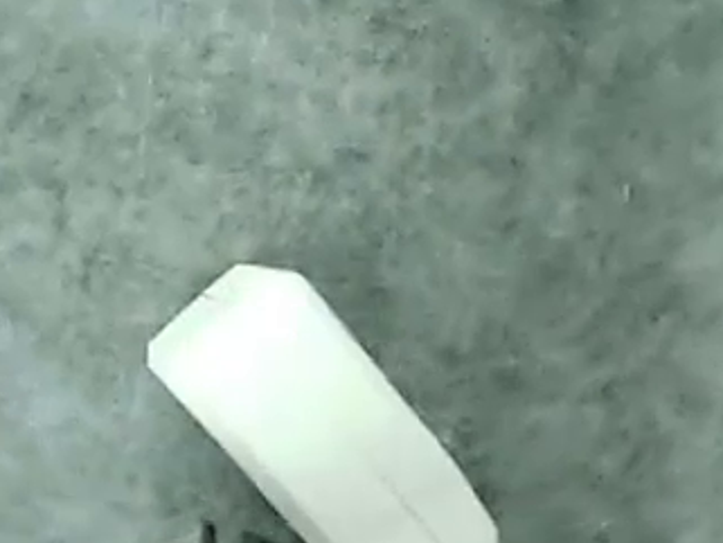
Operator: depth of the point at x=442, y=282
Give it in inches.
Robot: 6.3 in
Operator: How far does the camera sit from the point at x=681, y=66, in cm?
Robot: 17.4 cm
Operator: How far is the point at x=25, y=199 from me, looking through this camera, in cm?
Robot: 14.6 cm
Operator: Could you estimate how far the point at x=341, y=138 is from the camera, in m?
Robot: 0.159 m
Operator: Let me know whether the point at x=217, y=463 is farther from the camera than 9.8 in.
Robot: No
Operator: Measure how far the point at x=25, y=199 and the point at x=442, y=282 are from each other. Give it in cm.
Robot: 6.3 cm
